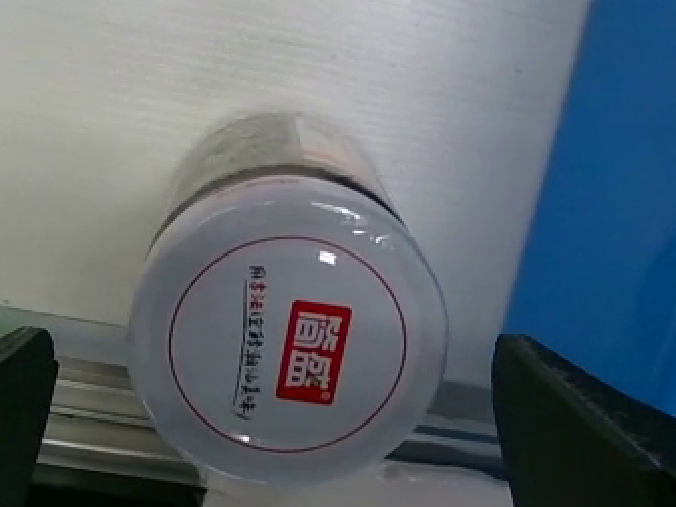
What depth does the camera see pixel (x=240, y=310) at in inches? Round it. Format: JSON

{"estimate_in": 6}

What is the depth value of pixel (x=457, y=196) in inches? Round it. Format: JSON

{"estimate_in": 9}

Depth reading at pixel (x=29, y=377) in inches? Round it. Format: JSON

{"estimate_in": 5}

